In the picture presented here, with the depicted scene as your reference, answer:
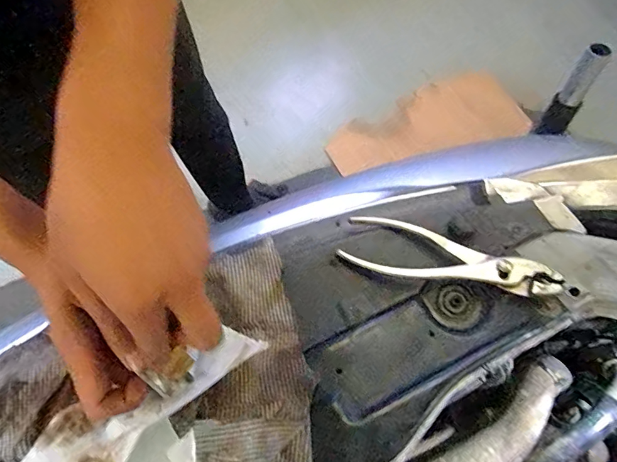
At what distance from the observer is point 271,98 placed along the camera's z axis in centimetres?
150.2

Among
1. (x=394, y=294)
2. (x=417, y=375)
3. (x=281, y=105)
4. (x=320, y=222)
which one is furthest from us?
(x=281, y=105)

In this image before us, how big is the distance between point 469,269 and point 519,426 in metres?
0.17

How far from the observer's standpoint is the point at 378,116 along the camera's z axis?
145.5 cm

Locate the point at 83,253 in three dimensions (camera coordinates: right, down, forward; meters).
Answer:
(-0.123, 0.012, 0.242)

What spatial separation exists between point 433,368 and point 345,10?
1.67 meters

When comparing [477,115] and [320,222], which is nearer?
[320,222]

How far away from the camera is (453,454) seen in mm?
405

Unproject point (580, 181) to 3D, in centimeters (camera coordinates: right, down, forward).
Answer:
(27.4, -5.0, 44.8)

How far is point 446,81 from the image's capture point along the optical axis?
1460 millimetres

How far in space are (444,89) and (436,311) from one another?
1.22 meters

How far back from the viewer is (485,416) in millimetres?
532

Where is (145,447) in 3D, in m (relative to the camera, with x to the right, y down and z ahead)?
(-0.119, 0.157, 0.323)

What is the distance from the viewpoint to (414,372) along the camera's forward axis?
36.8 cm

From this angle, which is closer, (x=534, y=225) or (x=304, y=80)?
(x=534, y=225)

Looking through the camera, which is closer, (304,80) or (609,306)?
(609,306)

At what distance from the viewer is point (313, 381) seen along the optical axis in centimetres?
36.4

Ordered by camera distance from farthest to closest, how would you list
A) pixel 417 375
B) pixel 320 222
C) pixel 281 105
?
pixel 281 105 > pixel 320 222 > pixel 417 375

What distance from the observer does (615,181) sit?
433 mm

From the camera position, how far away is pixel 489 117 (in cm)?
134.9

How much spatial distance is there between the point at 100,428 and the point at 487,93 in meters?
1.39

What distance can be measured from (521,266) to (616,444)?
30.9cm

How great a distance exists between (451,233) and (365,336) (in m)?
0.13
